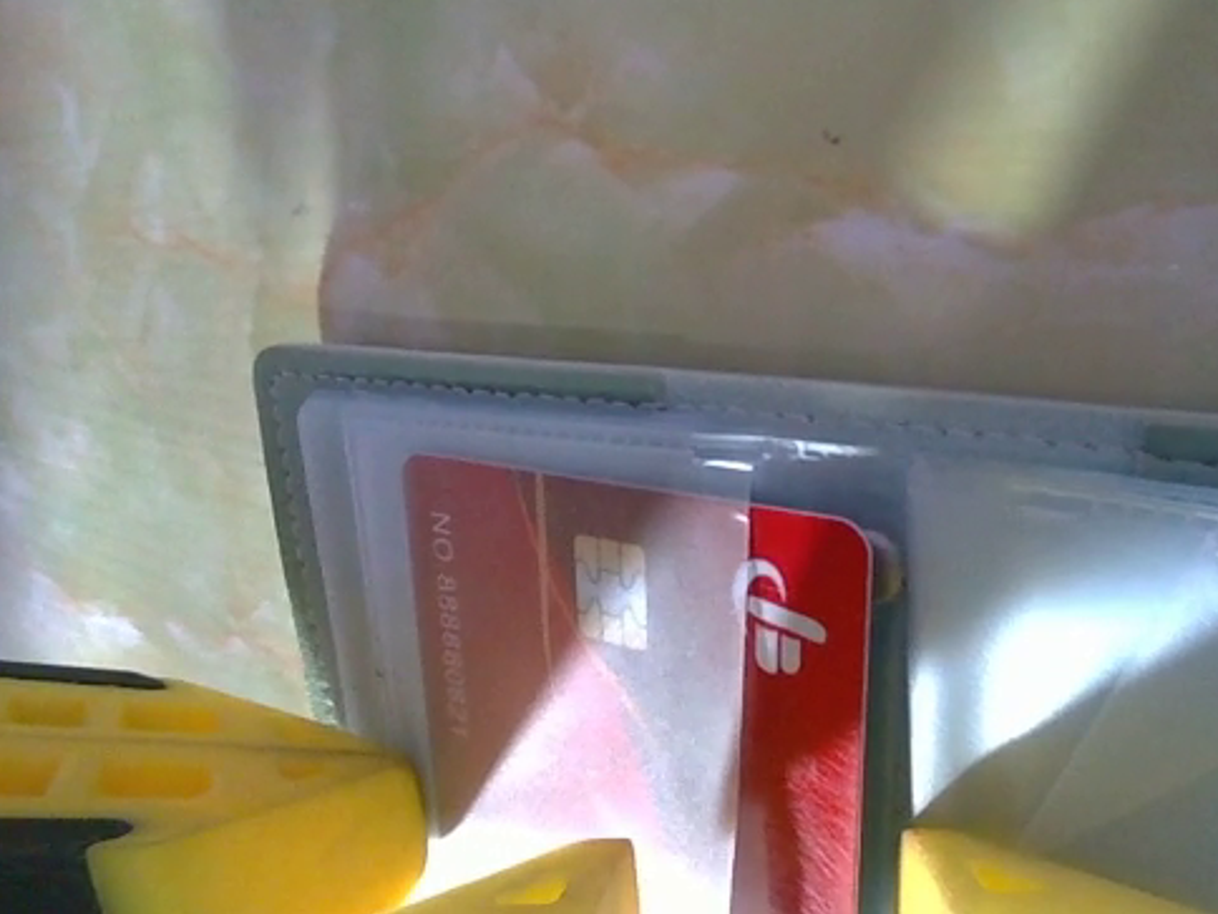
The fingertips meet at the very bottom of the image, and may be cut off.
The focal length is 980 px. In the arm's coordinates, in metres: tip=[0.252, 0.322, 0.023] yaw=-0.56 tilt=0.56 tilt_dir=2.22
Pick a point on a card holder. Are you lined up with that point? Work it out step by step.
Card holder: at (1214, 660)
Where the gripper would land: (825, 824)
Error right in the image ≈ 0.035 m
Error up in the image ≈ 0.023 m
Image right, in the arm's axes = (cos(yaw), sin(yaw)) = (cos(-0.56), sin(-0.56)) = (0.847, -0.531)
Image up, in the arm's axes = (-sin(yaw), cos(yaw)) = (0.531, 0.847)
Move = error right × image right + error up × image up = 0.035 × (0.847, -0.531) + 0.023 × (0.531, 0.847) = (0.042, 0.001) m
New position = tip + move = (0.252, 0.322) + (0.042, 0.001) = (0.294, 0.323) m
Distance to move = √(0.042² + 0.001²) = 0.042 m
Lined up (within 0.02 m)? 0.042 ≥ 0.02, so no
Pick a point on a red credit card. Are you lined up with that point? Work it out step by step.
Red credit card: at (642, 658)
Where the gripper would land: (825, 824)
Error right in the image ≈ -0.021 m
Error up in the image ≈ 0.015 m
Image right, in the arm's axes = (cos(yaw), sin(yaw)) = (cos(-0.56), sin(-0.56)) = (0.847, -0.531)
Image up, in the arm's axes = (-sin(yaw), cos(yaw)) = (0.531, 0.847)
Move = error right × image right + error up × image up = -0.021 × (0.847, -0.531) + 0.015 × (0.531, 0.847) = (-0.010, 0.024) m
New position = tip + move = (0.252, 0.322) + (-0.010, 0.024) = (0.242, 0.346) m
Distance to move = √((-0.010)² + 0.024²) = 0.026 m
Lined up (within 0.02 m)? 0.026 ≥ 0.02, so no
